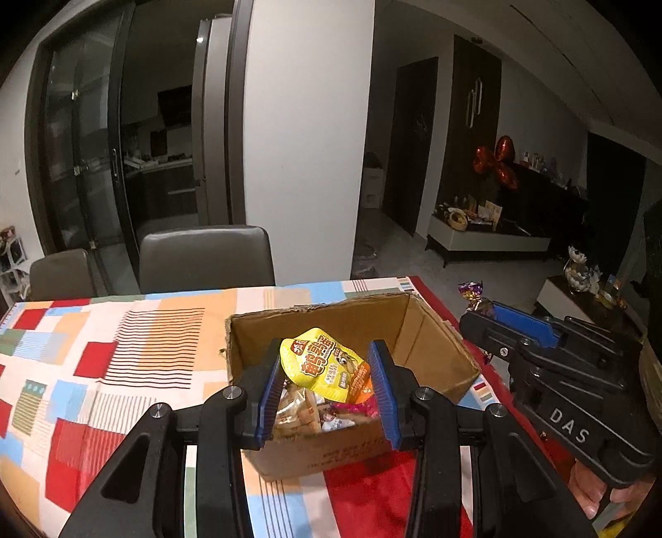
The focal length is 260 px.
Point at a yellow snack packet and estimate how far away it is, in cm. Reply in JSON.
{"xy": [320, 365], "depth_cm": 10.4}
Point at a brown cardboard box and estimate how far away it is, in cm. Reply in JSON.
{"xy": [421, 342], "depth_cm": 31.1}
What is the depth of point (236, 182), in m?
1.113
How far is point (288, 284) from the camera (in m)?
1.513
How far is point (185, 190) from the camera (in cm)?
271.6
